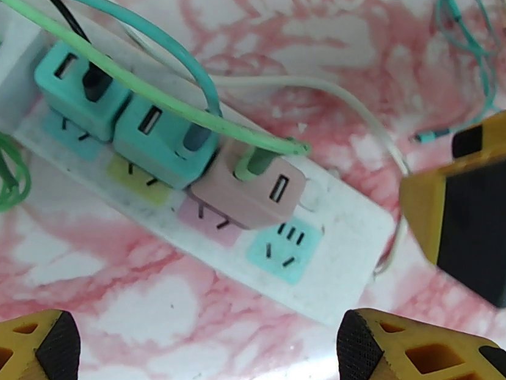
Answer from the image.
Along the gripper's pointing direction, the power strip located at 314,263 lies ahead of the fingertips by 9.2 centimetres.
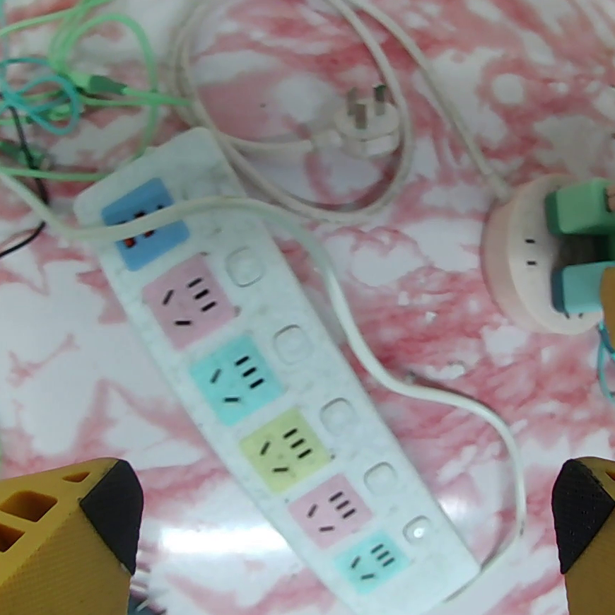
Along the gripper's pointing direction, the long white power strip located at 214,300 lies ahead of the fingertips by 12.1 centimetres.
